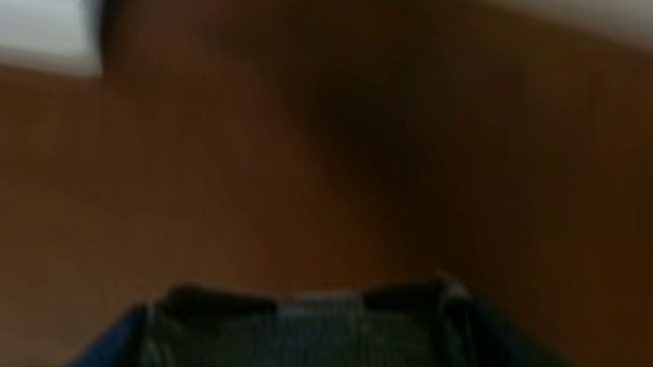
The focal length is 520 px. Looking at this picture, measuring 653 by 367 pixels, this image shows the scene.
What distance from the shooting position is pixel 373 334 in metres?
0.079

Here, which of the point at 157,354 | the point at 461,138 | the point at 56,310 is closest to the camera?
the point at 157,354

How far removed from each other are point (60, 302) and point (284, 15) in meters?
0.233

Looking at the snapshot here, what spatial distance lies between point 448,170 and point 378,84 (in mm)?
80

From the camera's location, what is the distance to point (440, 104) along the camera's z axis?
1.251ft

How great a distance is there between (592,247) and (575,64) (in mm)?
143

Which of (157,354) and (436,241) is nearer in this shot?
(157,354)

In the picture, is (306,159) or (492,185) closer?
(306,159)

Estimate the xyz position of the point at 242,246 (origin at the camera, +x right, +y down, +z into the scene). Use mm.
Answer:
(-54, 39, 331)

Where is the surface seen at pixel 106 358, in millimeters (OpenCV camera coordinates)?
(-30, 24, 71)

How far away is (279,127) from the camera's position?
1.139 feet

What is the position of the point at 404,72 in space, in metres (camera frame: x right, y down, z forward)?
(0.056, -0.080, 0.377)

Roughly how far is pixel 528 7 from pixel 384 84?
0.473 ft

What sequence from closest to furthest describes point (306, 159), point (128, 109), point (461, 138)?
point (128, 109), point (306, 159), point (461, 138)

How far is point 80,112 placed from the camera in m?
0.314

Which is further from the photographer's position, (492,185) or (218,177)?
(492,185)

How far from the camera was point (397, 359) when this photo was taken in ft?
0.253

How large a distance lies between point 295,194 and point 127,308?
4.90 inches

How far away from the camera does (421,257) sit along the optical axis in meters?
0.362

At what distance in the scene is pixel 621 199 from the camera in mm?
410

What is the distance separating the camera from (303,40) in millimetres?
360

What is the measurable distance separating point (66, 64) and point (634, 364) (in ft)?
1.457

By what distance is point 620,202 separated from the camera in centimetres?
40.9
